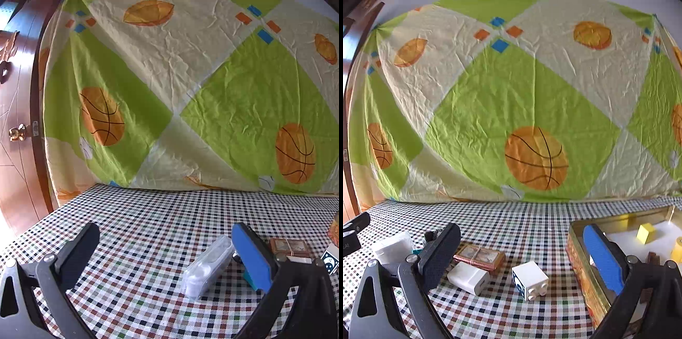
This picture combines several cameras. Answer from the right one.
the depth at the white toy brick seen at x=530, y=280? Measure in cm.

15.2

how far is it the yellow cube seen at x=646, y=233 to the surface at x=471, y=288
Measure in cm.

29.9

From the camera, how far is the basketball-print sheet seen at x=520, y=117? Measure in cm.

36.4

